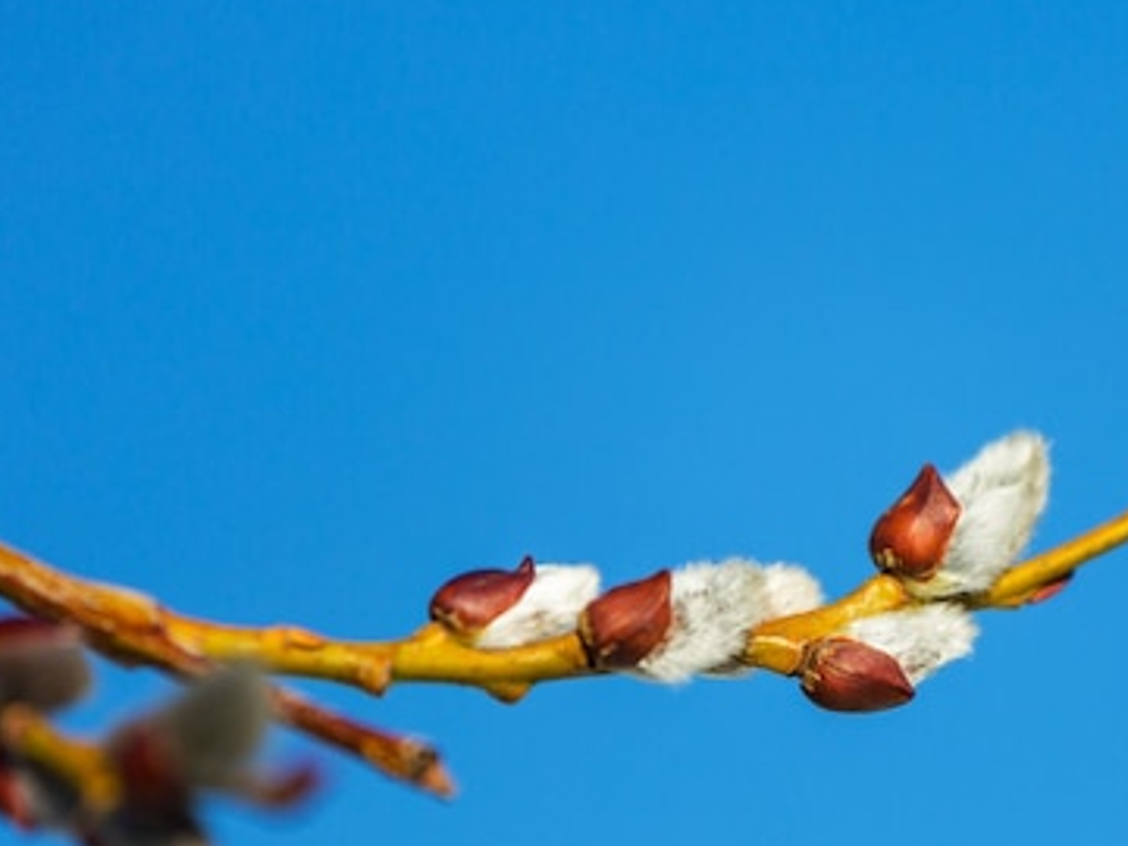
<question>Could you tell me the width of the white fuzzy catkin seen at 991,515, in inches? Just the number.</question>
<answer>0.3</answer>
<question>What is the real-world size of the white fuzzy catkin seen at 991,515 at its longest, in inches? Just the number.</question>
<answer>0.6</answer>
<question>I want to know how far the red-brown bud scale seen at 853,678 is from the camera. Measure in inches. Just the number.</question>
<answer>11.3</answer>
